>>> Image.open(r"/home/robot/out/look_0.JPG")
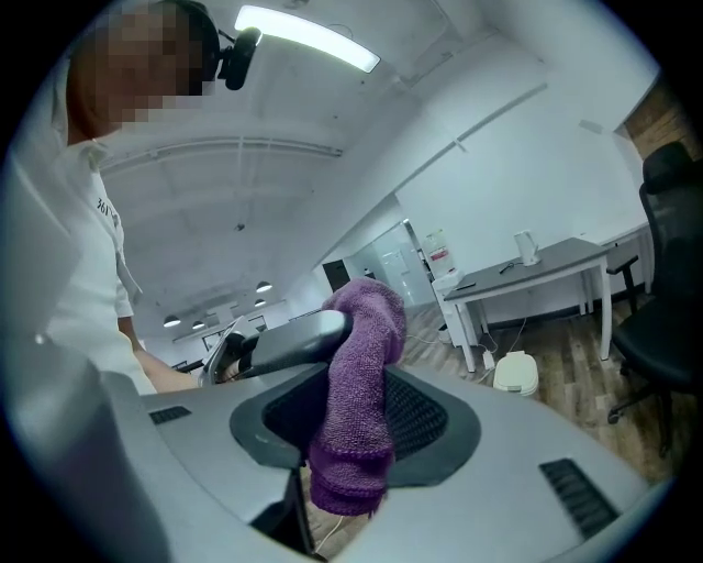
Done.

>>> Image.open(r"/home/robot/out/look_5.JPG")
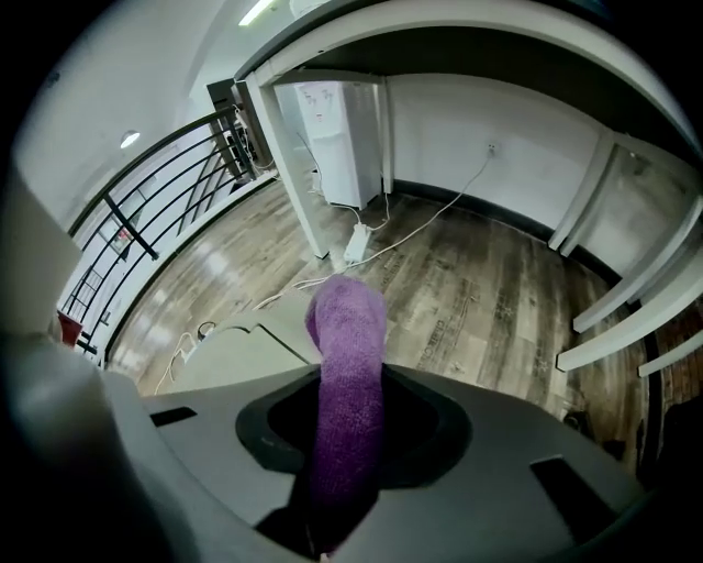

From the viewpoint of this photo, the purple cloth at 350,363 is 0.08 m away.
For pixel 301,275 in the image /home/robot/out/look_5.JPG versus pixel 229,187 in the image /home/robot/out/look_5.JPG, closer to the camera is pixel 301,275 in the image /home/robot/out/look_5.JPG.
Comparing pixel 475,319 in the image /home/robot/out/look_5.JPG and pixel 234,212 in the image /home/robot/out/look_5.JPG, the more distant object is pixel 234,212 in the image /home/robot/out/look_5.JPG.
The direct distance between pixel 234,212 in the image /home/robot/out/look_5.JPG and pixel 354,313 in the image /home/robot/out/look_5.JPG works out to 1.95 m.
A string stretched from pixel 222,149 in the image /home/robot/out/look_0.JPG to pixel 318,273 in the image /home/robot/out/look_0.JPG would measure 3.77 m.
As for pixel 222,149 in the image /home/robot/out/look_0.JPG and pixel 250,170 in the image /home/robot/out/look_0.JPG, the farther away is pixel 250,170 in the image /home/robot/out/look_0.JPG.
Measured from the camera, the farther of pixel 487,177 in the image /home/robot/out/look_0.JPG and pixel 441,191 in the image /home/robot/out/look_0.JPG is pixel 441,191 in the image /home/robot/out/look_0.JPG.
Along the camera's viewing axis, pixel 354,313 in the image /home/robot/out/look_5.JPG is 0.10 m out.
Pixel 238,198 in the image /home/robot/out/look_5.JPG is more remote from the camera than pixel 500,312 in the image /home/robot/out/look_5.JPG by 1.02 m.
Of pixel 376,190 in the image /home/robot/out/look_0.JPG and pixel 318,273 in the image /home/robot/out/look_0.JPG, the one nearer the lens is pixel 376,190 in the image /home/robot/out/look_0.JPG.
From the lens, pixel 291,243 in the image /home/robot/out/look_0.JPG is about 4.77 m away.
